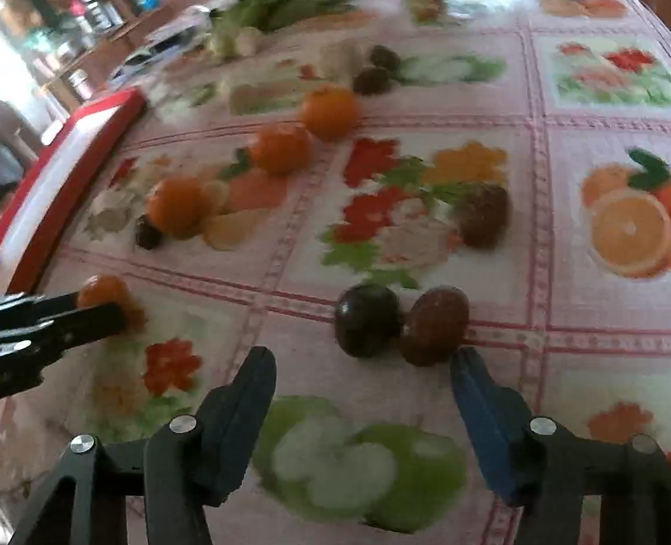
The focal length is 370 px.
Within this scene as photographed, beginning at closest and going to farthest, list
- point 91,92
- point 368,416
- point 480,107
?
1. point 368,416
2. point 480,107
3. point 91,92

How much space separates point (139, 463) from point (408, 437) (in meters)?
0.091

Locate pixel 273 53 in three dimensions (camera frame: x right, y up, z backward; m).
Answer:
(-0.064, 0.214, -0.308)

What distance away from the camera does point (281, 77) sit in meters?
0.275

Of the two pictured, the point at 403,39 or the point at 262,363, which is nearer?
the point at 262,363

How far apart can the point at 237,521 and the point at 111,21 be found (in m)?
2.108

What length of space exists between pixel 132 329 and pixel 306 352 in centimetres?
11.5

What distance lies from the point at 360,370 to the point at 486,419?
0.066 metres

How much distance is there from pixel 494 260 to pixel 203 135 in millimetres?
239

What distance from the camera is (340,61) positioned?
239mm

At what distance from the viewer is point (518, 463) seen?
0.064 m

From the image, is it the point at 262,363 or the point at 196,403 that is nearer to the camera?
the point at 262,363

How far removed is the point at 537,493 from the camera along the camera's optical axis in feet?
0.173

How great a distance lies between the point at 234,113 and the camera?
10.22 inches

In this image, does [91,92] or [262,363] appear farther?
[91,92]

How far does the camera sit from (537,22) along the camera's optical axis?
21.3 cm

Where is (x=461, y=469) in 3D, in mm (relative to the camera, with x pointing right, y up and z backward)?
(42, -69, -107)

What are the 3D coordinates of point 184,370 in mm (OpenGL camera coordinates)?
(-76, -49, -167)

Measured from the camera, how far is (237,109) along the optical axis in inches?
10.10

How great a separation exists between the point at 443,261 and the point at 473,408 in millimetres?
73

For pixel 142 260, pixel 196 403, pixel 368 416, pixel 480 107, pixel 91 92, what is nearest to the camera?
pixel 368 416

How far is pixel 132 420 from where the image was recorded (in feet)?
0.528

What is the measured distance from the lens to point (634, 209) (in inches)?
4.72
